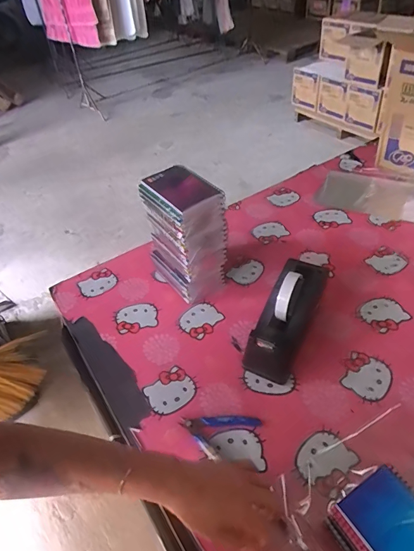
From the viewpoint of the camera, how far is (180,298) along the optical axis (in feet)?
2.675

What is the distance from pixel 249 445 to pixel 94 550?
1.017 metres

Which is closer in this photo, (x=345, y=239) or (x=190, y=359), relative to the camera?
(x=190, y=359)

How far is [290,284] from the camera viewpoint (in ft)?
2.107

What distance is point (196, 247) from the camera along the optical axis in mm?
684

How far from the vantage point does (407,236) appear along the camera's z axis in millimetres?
887

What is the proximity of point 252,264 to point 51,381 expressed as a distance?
1.353 m

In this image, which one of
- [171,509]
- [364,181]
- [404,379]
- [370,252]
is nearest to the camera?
[171,509]

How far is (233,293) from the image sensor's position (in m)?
0.809

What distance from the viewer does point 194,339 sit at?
2.370 ft

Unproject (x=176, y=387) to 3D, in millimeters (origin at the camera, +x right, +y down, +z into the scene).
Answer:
(-49, 184, 651)

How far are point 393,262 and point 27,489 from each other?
0.753m

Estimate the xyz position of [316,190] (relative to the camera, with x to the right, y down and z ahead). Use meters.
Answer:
(0.297, -0.231, 1.066)

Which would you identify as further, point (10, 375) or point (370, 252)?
point (10, 375)

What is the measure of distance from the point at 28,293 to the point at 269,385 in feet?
6.909

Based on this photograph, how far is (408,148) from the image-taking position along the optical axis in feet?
3.398

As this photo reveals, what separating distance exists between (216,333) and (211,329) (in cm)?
1.4

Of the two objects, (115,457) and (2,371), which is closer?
(115,457)

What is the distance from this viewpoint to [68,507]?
1338 mm

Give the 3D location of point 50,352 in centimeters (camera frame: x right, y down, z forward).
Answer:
(-69.7, 34.1, 176.3)

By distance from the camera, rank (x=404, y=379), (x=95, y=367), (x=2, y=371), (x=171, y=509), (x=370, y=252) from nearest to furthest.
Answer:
(x=171, y=509) < (x=404, y=379) < (x=95, y=367) < (x=370, y=252) < (x=2, y=371)

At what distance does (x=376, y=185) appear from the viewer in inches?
41.44

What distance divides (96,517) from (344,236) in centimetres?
116.9
